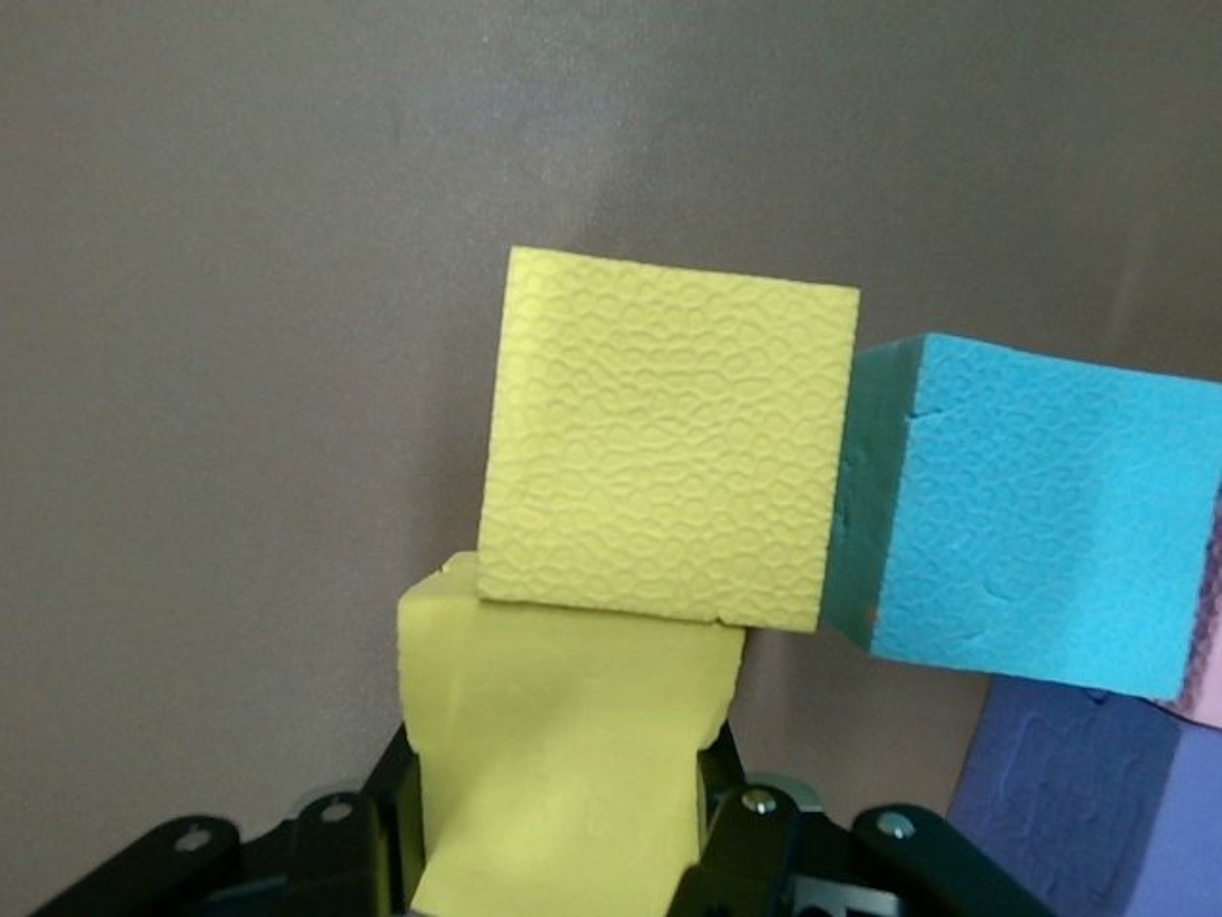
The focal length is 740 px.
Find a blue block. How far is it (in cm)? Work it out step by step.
Pixel: (1024, 495)
Edge pixels: (1000, 671), (1046, 357)
Size in the image = √((1046 − 1000)² + (671 − 357)²) = 317 px
Physical size ≈ 5.4 cm
Distance from the camera = focal length × physical size / size in the image = 740 × 5.4 / 317 = 12.6 cm
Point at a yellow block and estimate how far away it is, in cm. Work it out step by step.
Pixel: (558, 721)
Edge pixels: (409, 735), (715, 735)
Size in the image = 715 − 409 = 306 px
Physical size ≈ 5.2 cm
Distance from the camera = focal length × physical size / size in the image = 740 × 5.2 / 306 = 12.6 cm
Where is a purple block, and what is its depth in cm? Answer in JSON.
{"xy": [1089, 793], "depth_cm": 14.7}
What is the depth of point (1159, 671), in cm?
12.7
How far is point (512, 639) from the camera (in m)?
0.12
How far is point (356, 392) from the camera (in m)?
0.18
